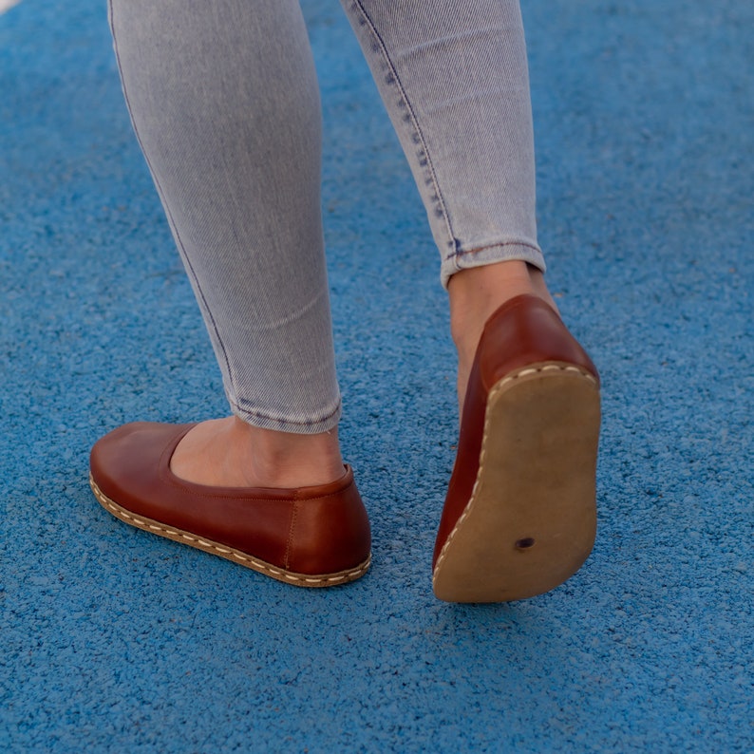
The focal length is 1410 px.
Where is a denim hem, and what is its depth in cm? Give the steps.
Position in the image: (288, 421)
Edge pixels: (233, 412), (337, 424)
Span in the image = √((337 − 233)² + (424 − 412)²) = 105 px
Real span ≈ 7.7 cm
Depth = focal length × real span ÷ span in the image = 1410 × 7.7 ÷ 105 = 103.4 cm
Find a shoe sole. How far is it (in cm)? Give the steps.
Position in the image: (226, 548)
Edge pixels: (95, 497), (353, 580)
Span in the image = √((353 − 95)² + (580 − 497)²) = 271 px
Real span ≈ 21.4 cm
Depth = focal length × real span ÷ span in the image = 1410 × 21.4 ÷ 271 = 111.3 cm
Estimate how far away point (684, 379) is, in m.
1.33
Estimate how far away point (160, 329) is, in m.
1.43
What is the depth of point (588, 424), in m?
0.91
